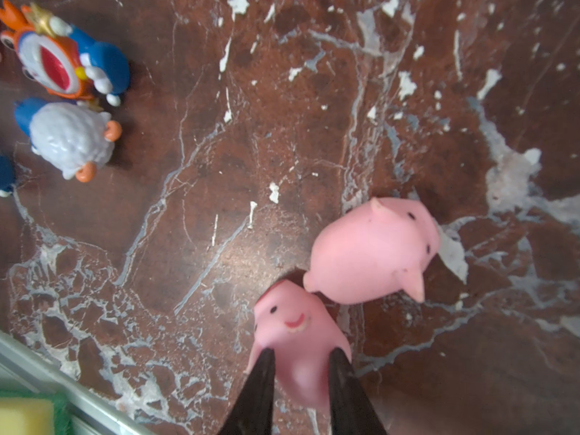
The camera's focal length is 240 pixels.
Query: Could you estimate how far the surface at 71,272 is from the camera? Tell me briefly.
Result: Estimated at 6.1 in.
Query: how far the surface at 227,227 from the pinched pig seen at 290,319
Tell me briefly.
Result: About 2.1 in apart.
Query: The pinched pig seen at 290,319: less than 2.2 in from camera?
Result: No.
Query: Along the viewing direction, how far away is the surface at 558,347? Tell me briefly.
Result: Looks like 3.4 in.
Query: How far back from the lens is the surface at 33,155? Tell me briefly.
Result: Around 6.1 in.
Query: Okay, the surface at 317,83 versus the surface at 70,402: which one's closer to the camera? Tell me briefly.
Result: The surface at 317,83, it seems.
